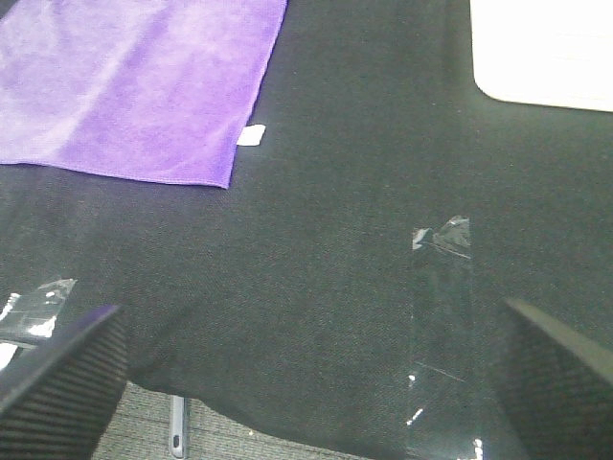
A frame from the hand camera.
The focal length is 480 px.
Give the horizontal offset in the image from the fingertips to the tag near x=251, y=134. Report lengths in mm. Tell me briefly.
Probably 44 millimetres to the left.
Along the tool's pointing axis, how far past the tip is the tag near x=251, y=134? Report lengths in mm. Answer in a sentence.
I'd say 342 millimetres.
